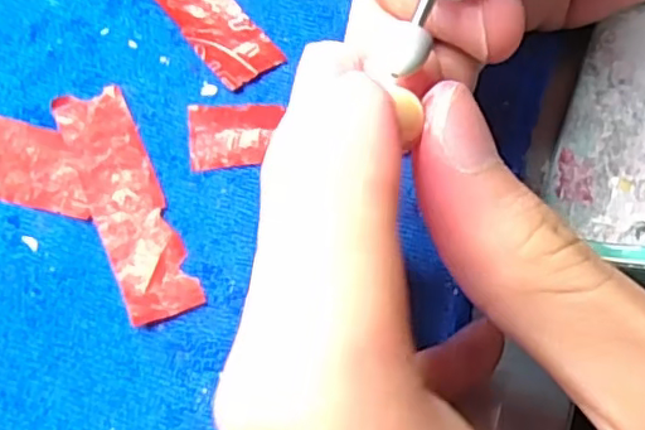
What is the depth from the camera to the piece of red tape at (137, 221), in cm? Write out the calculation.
Opposite edges: (87, 99), (170, 318)
Physical size across the line of sight: about 5.3 cm
Size in pixels = sqrt((170 - 87)^2 + (318 - 99)^2) = 234 px
Focal length: about 710 px
Depth = focal length * physical size / size in pixels = 710 * 5.3 / 234 = 16.1 cm
